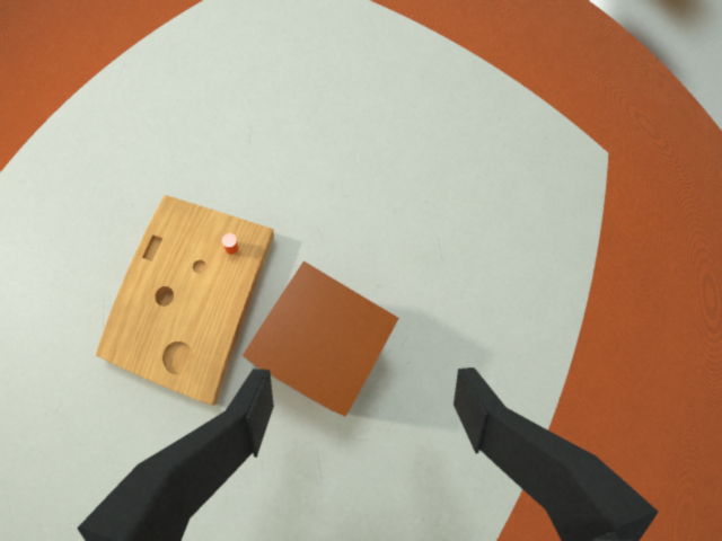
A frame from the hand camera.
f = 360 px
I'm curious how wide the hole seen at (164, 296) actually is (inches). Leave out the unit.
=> 0.5
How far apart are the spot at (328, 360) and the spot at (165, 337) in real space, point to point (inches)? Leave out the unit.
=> 4.3
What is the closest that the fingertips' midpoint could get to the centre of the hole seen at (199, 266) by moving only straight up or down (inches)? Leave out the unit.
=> 4.6
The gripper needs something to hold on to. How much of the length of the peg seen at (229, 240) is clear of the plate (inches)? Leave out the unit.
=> 0.5
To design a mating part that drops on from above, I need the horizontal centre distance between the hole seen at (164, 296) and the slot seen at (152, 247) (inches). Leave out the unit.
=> 1.4
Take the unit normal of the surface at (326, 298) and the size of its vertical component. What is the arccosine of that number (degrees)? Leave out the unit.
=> 0
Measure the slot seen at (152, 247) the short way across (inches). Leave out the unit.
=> 0.3
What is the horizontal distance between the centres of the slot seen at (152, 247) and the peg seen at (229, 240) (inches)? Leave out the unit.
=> 2.2
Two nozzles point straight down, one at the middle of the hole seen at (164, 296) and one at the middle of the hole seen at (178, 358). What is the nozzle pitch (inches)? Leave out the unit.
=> 1.6
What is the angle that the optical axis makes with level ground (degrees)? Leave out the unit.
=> 68
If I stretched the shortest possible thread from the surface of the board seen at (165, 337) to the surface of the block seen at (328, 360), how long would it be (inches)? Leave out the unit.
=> 0.6
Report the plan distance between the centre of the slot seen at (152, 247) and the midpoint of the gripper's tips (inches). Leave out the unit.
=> 6.0
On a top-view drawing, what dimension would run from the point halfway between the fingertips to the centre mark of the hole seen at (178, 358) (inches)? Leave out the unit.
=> 3.9
